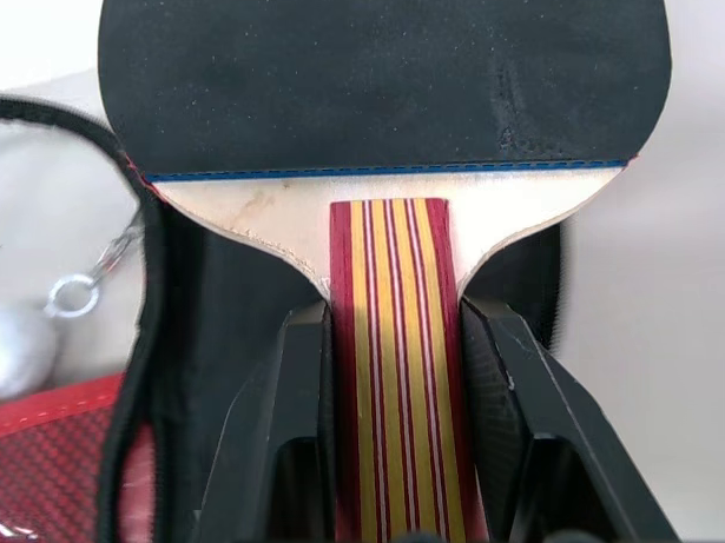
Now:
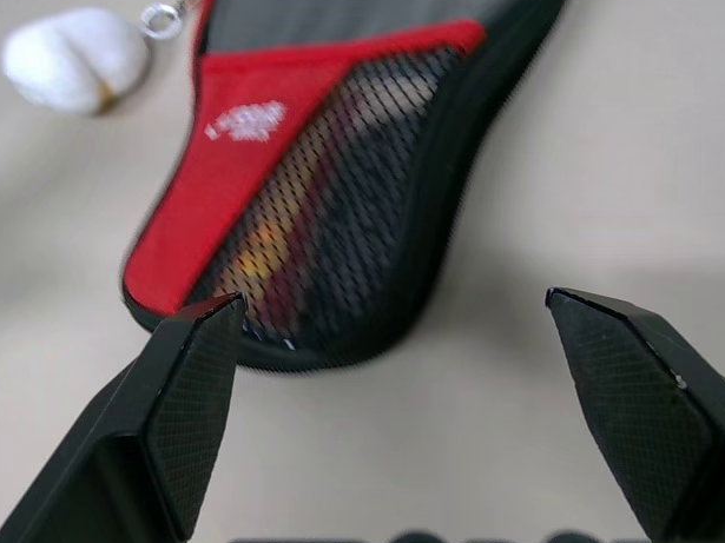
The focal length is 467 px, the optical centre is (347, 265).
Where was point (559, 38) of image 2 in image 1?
[580, 275]
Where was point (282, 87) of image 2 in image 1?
hidden
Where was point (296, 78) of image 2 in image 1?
hidden
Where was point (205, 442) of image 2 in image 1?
on the gripper
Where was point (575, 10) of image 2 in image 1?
[584, 241]
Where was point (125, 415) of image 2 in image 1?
on the gripper
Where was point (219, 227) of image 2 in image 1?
out of view
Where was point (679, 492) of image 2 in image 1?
on the gripper
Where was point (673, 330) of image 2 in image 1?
on the gripper
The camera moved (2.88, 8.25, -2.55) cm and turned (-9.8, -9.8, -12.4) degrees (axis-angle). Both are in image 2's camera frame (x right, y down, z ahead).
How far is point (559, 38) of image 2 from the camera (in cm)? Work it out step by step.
Match in image 1: (580, 275)
Lens distortion: small
With the camera's turn undone = (580, 275) rotated by (9.8, 9.8, 12.4) degrees = (691, 257)
Disparity in y = 257 - 38 = 219 px
Pixels from centre = 257 - 265 = -8 px
Depth = (focal length * move down - pixels from centre * move ahead) / disparity = (467 * 8.25 - (-8) * (-2.55)) / 219 = (3852.75 - 20.4) / 219 = 3832.35 / 219 = 17.5 cm
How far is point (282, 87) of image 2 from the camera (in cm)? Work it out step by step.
Match in image 1: hidden, so can't triangulate
Depth ≈ 18.0 cm
